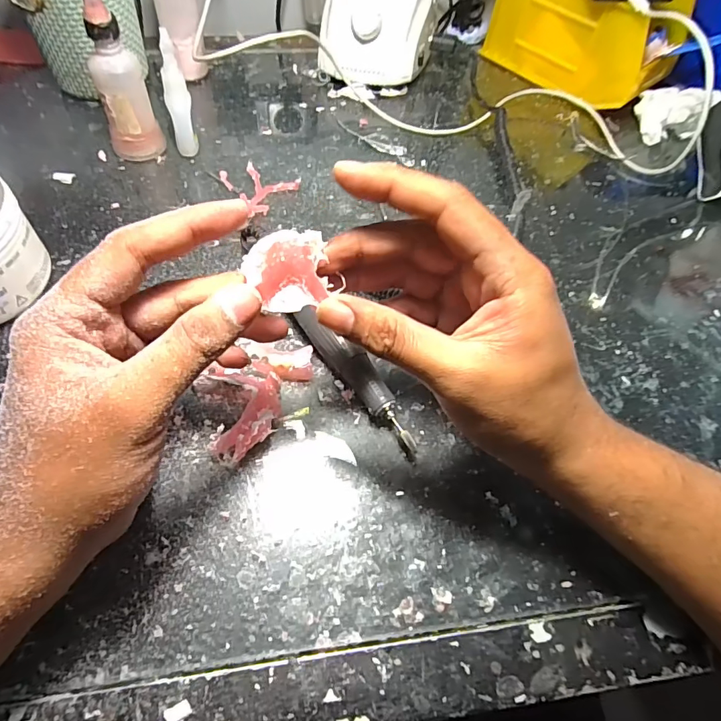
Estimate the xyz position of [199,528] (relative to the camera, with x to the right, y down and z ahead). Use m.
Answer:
(-0.085, 0.088, 0.230)

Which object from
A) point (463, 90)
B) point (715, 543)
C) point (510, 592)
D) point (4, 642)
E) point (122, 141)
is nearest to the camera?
point (4, 642)

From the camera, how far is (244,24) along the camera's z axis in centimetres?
52.9

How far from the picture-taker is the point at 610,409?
0.988 ft

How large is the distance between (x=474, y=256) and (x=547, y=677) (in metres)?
0.197

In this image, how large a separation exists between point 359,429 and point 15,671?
20.0cm

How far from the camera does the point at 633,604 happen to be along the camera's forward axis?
9.39 inches

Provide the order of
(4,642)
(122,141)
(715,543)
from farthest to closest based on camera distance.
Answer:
1. (122,141)
2. (715,543)
3. (4,642)

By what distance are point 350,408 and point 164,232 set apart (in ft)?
0.485

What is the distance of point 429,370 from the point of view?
7.37 inches

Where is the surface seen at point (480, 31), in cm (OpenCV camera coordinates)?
(13.6, -37.9, 54.6)

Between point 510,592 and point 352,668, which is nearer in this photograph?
point 352,668

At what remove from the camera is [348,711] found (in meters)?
0.199

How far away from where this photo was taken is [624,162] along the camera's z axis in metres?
0.443

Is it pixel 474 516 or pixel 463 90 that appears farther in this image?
pixel 463 90

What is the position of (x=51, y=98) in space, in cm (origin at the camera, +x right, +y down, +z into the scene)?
(-29.4, -24.8, 42.0)

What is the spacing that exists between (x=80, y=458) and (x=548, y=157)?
1.505 ft

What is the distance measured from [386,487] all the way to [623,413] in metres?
0.162

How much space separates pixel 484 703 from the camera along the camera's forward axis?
0.208 metres

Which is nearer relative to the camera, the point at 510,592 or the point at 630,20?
the point at 510,592

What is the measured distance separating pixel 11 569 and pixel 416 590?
0.174 meters

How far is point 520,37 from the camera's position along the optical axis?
497mm

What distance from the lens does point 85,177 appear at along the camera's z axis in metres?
0.363
